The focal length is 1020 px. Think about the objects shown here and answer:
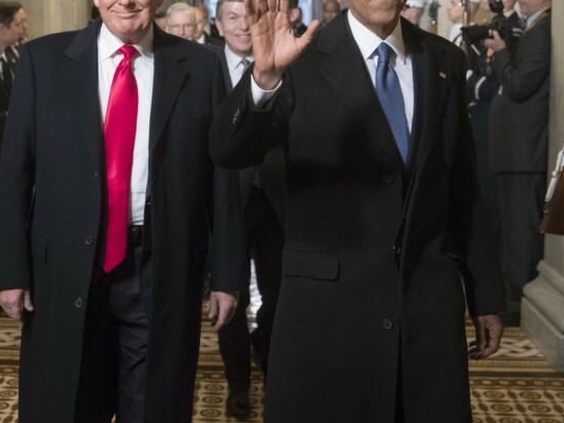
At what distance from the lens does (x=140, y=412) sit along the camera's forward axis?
3.13 meters

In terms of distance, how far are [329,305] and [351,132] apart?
45 cm

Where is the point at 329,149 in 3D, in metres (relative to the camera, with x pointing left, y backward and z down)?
(-0.12, -2.59, -0.16)

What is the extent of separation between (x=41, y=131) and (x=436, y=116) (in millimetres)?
1207

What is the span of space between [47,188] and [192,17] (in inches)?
153

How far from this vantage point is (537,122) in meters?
6.01

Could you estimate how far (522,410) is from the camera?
491cm

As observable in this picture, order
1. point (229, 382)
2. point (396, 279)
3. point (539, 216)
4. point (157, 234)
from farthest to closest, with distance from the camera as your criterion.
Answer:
point (539, 216), point (229, 382), point (157, 234), point (396, 279)

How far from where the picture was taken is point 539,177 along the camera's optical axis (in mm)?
6201

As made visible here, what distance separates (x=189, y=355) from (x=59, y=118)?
84cm

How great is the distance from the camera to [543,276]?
596cm

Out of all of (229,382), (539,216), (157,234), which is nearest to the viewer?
(157,234)

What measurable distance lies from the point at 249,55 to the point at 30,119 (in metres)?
1.97

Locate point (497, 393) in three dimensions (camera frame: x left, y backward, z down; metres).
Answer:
(-1.08, -5.15, 0.91)

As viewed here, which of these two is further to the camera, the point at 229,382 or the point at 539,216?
the point at 539,216

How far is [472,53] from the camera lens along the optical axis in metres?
7.31

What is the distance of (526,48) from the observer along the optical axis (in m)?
5.92

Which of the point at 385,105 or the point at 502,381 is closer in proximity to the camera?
the point at 385,105

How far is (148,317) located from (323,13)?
1109 centimetres

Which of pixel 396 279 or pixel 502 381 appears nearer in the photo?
pixel 396 279

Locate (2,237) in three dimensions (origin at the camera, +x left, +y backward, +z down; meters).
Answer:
(0.85, -3.08, 0.08)

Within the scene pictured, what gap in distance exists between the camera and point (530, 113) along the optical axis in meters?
6.00

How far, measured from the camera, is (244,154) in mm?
2480
